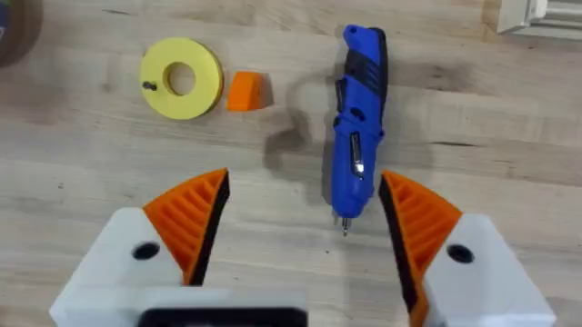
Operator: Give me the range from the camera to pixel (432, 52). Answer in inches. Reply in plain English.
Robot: From the viewpoint of this photo, pixel (432, 52) is 14.7 inches away.
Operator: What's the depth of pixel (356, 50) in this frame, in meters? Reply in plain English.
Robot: From where the picture was taken, pixel (356, 50) is about 0.343 meters away.
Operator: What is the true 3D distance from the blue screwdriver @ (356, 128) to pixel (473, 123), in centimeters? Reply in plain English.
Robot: The actual distance between the blue screwdriver @ (356, 128) and pixel (473, 123) is close to 14.8 centimeters.
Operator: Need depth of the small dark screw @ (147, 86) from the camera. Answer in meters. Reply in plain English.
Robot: The distance between the lens and the small dark screw @ (147, 86) is 0.362 meters.
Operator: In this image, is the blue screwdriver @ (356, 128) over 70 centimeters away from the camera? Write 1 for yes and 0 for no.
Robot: 0
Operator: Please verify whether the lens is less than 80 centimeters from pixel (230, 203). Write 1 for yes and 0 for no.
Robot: 1
